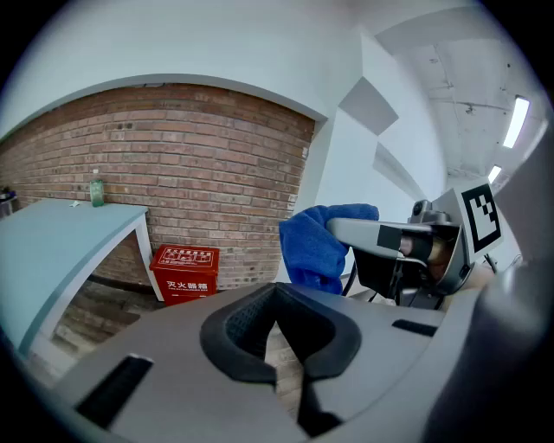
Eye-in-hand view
Q: Would you say the point at (231, 171) lies more than 100 cm from where the camera is? Write 1 for yes and 0 for no.
A: 0
Q: Would you say the point at (233, 131) lies more than 32 cm from where the camera is? Write 1 for yes and 0 for no.
A: 1
Q: Would you say the point at (183, 234) lies more than 100 cm from where the camera is? Write 1 for yes and 0 for no.
A: 0
Q: Would you say the point at (379, 235) lies more than 7 cm from where the camera is? Write 1 for yes and 0 for no.
A: 1
Q: Would you say the point at (397, 237) lies more than 20 cm from where the camera is? Write 1 for yes and 0 for no.
A: 0
